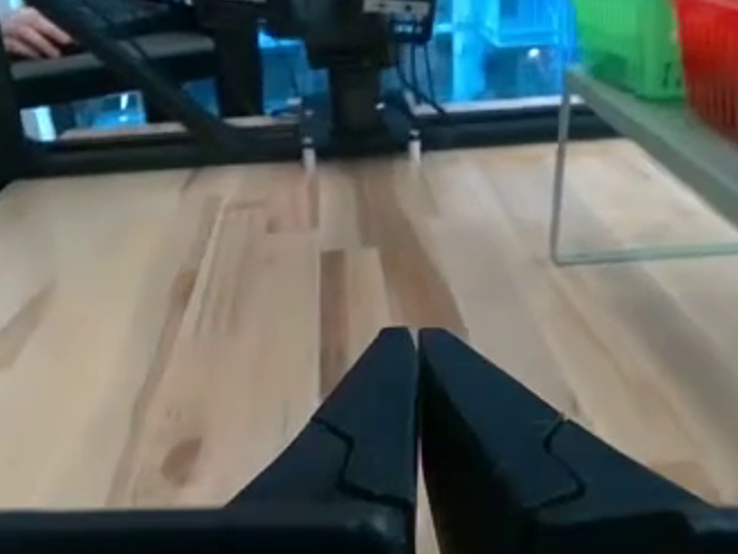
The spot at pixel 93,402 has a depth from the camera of 39 centimetres.
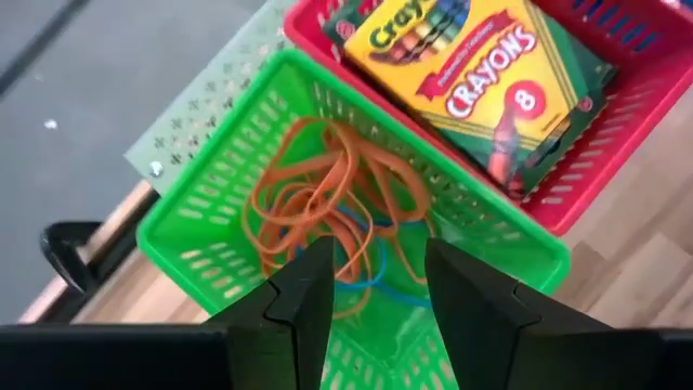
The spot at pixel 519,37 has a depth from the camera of 15 centimetres.
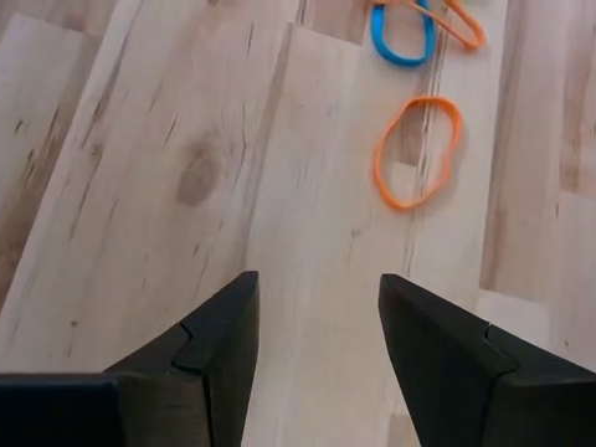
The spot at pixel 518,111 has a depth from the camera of 24 centimetres.
